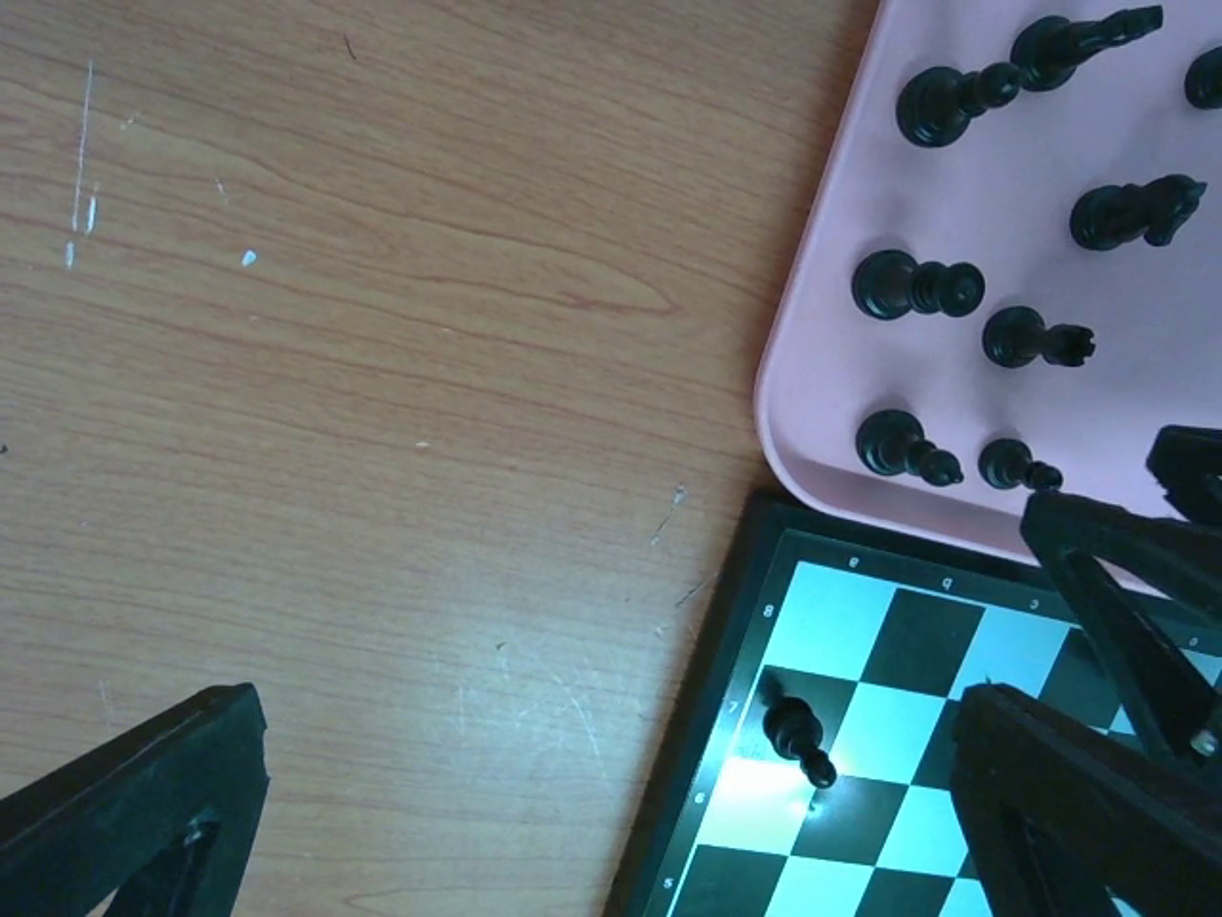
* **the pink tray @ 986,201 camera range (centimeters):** 20.6
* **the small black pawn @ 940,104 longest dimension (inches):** 1.2
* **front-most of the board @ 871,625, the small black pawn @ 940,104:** small black pawn
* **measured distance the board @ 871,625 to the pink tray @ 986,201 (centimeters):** 12.4
